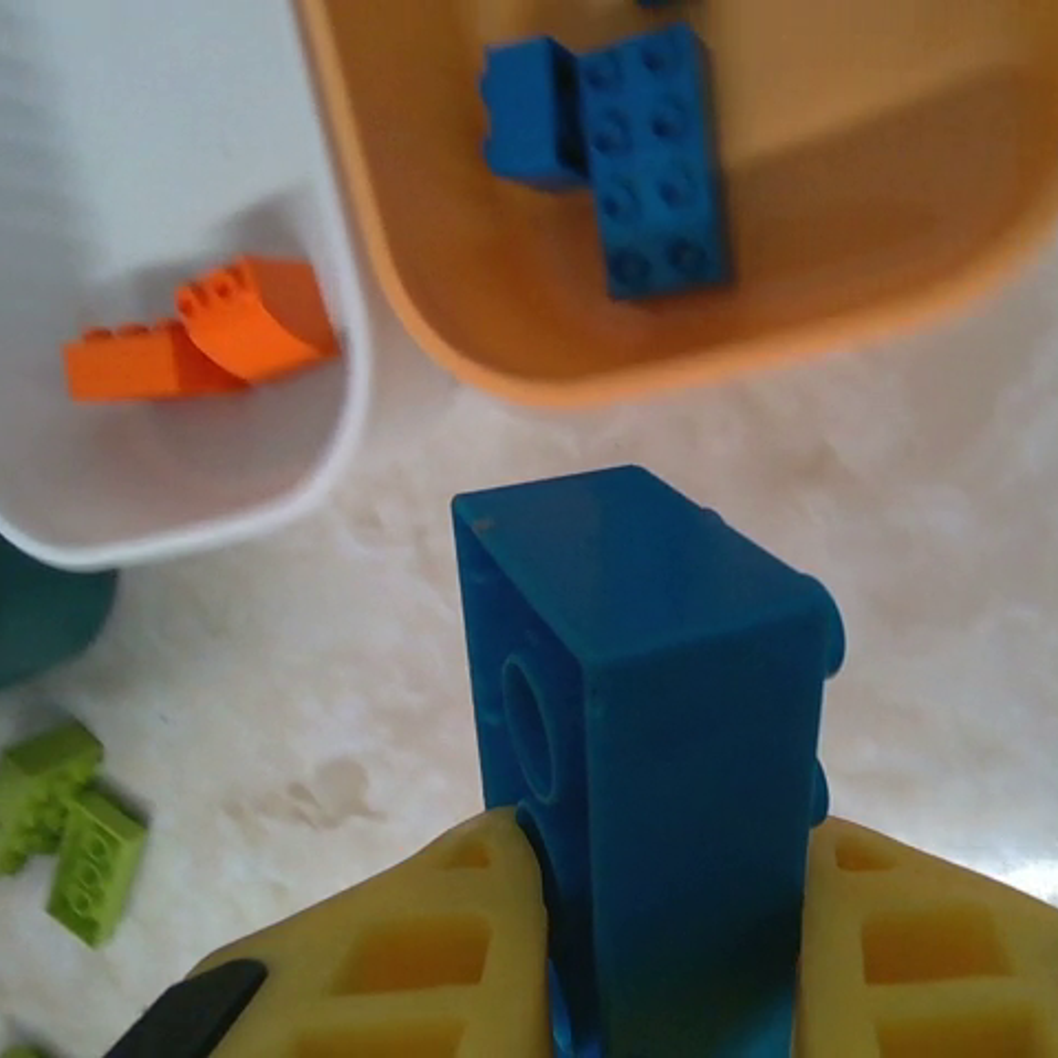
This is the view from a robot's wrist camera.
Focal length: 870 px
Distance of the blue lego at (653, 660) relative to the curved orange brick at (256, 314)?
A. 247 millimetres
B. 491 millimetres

A

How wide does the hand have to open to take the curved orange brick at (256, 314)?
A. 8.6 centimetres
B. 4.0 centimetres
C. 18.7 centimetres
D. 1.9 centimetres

B

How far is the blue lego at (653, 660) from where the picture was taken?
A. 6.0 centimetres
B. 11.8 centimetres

A

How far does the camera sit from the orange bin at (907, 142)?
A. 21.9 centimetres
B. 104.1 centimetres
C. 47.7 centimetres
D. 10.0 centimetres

A

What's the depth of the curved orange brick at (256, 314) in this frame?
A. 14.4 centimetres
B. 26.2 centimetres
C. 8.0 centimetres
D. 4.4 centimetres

B

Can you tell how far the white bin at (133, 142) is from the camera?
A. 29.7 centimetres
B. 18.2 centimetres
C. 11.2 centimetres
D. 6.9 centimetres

A

